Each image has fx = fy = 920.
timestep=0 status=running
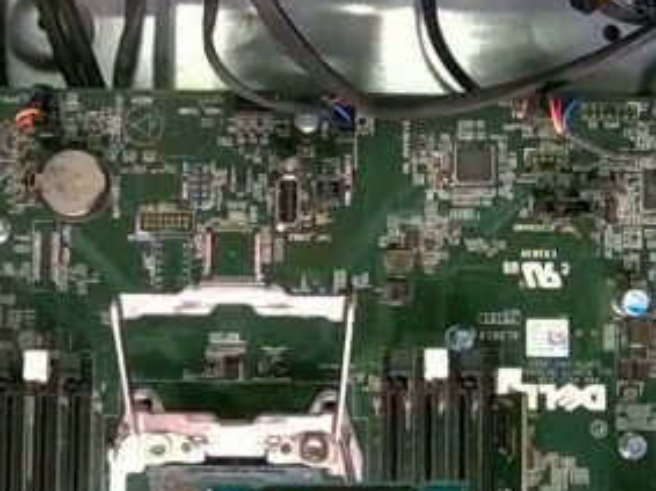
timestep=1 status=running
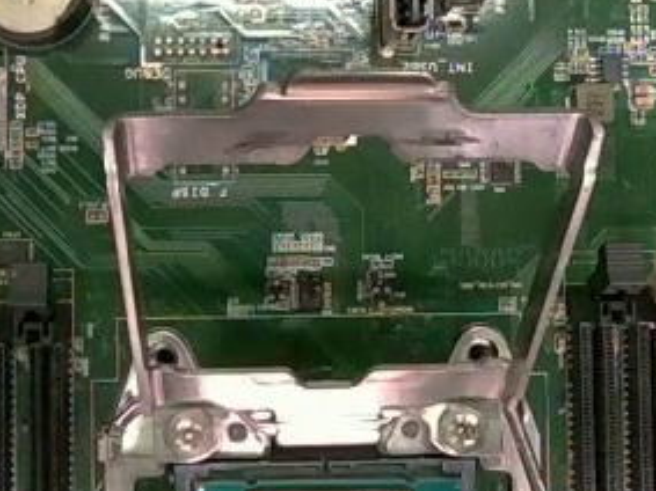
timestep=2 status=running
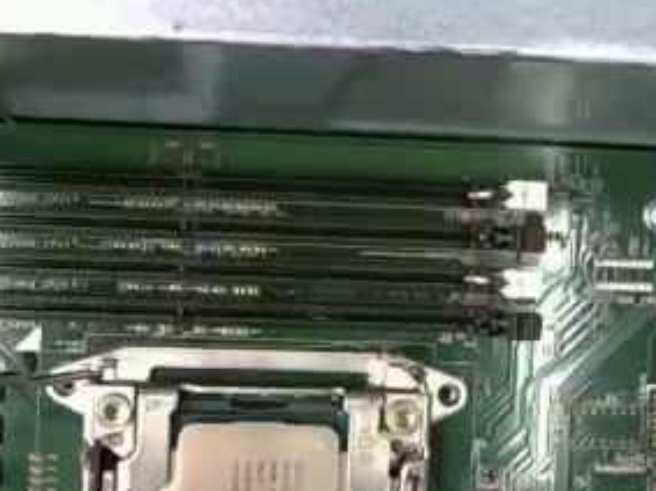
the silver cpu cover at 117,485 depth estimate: 21.5 cm.
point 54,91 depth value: 18.4 cm.
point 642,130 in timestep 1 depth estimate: 16.9 cm.
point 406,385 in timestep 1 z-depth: 15.4 cm.
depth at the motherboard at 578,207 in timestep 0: 28.0 cm.
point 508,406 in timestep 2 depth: 23.3 cm.
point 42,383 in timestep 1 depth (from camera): 15.5 cm.
